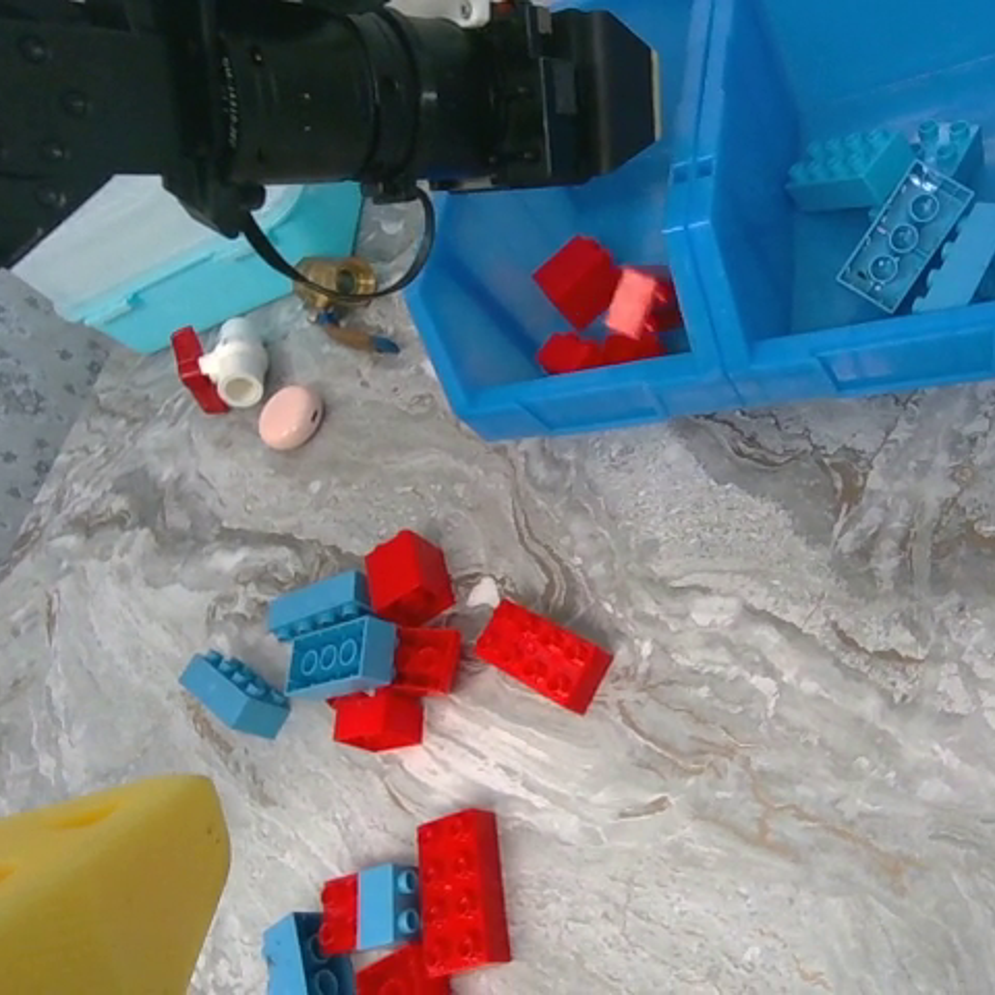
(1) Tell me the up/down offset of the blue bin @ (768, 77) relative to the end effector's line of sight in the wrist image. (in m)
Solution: 0.092 up
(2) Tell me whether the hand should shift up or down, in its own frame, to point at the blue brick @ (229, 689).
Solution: down
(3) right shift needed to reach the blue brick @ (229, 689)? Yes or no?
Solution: no
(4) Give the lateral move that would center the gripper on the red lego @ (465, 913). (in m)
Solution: 0.063 left
